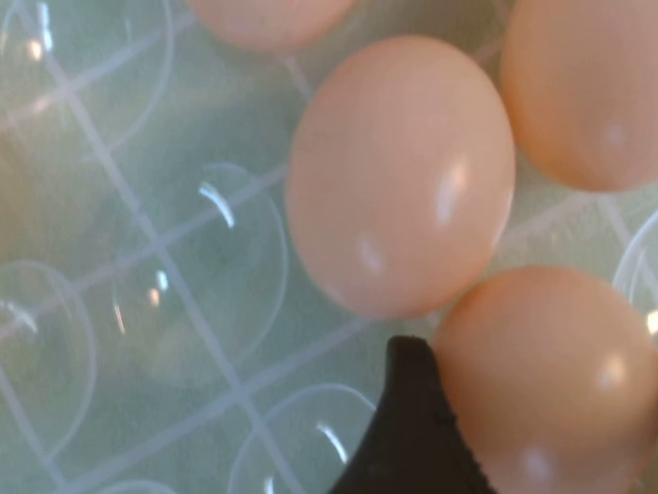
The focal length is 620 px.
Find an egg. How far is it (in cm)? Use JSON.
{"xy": [401, 182], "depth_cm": 10.4}
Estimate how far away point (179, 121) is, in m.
0.15
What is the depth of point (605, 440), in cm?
10.4
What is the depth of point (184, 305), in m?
0.15
